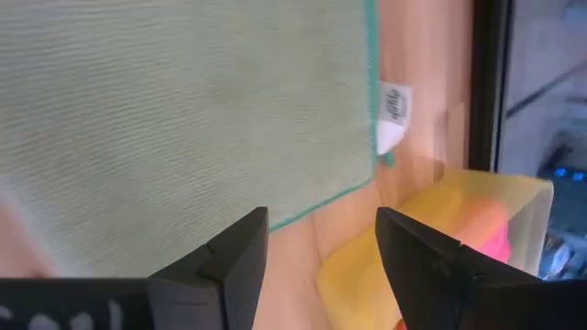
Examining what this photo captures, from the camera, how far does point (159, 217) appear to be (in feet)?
0.453

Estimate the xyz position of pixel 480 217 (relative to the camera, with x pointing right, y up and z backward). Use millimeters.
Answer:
(129, -35, -205)

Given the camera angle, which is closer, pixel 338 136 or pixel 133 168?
pixel 133 168

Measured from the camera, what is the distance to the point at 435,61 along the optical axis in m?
0.211

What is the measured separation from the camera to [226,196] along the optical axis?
154 millimetres

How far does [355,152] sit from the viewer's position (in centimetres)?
19.5

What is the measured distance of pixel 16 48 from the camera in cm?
9.8

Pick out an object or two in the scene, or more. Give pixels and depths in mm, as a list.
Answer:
- white tag (394,110): 203 mm

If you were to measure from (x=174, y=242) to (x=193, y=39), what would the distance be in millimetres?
95

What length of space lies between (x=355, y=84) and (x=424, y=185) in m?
0.119

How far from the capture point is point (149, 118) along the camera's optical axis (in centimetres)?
12.4

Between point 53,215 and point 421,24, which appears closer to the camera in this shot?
point 53,215

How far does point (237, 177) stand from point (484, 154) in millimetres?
227

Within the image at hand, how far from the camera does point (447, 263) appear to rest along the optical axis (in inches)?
2.54

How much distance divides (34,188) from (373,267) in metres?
0.178

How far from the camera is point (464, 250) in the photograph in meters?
0.070

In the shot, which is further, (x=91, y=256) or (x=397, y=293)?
(x=91, y=256)

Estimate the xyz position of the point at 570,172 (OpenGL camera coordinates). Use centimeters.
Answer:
(237.1, -5.1, -252.8)
